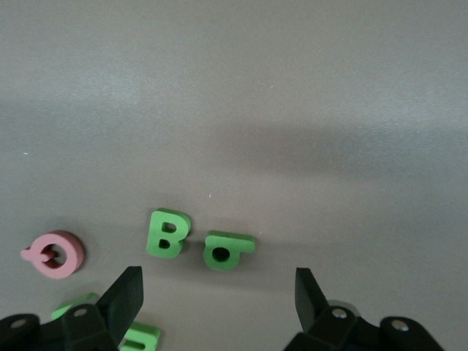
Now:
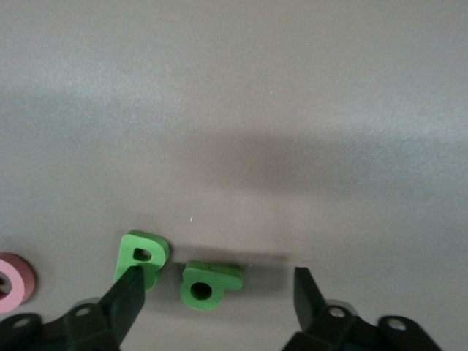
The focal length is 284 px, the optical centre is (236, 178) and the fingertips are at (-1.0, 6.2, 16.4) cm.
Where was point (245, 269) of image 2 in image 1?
[257, 235]
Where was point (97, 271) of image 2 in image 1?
[133, 243]
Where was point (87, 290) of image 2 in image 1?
[126, 260]
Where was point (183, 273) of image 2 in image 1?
[205, 240]
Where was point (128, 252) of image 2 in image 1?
[157, 226]
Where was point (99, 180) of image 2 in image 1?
[132, 166]
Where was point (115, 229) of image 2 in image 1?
[146, 207]
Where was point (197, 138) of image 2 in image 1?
[212, 127]
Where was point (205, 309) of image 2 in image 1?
[225, 270]
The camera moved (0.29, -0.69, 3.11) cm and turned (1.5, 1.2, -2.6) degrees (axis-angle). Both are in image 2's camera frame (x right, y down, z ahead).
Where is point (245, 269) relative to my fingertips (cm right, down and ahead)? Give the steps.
In image 1: (257, 235)
Lens distortion: small
With the camera's turn undone = (257, 235) rotated by (-1.5, -1.2, 2.6) degrees = (248, 243)
Shift in y = 243 - 269 = -26 px
Pixels from centre = 243 - 178 = 65 px
Depth = (focal length * move down - pixels from centre * move ahead) / shift = (284 * (-0.69) - 65 * 3.11) / (-26) = (-195.96 - 202.15) / (-26) = -398.11 / (-26) = 15.3 cm
Right of the camera = (x - centre x) * depth / focal length = (245 - 236) * 15.3 / 284 = 0.5 cm
Down from the camera = (y - centre y) * depth / focal length = (269 - 178) * 15.3 / 284 = 4.9 cm
From the fingertips = (right, down, depth) - fingertips = (0.5, 4.9, 15.3) - (-1.0, 6.2, 16.4) = (1.5, -1.3, -1.1) cm
Would the fingertips close on that exact spot? maybe
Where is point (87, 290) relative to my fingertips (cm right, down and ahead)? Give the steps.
In image 1: (126, 260)
Lens distortion: small
With the camera's turn undone = (126, 260) rotated by (-1.5, -1.2, 2.6) degrees = (114, 264)
Shift in x = 114 - 87 = 27 px
Pixels from centre = 114 - 236 = -122 px
Depth = (focal length * move right - pixels from centre * move ahead) / shift = (284 * 0.29 - (-122) * 3.11) / 27 = (82.36 - (-379.42)) / 27 = 461.78 / 27 = 17.1 cm
Right of the camera = (x - centre x) * depth / focal length = (87 - 236) * 17.1 / 284 = -9.0 cm
Down from the camera = (y - centre y) * depth / focal length = (290 - 178) * 17.1 / 284 = 6.7 cm
From the fingertips = (right, down, depth) - fingertips = (-9.0, 6.7, 17.1) - (-1.0, 6.2, 16.4) = (-8.0, 0.5, 0.7) cm
Would the fingertips close on that exact spot? no
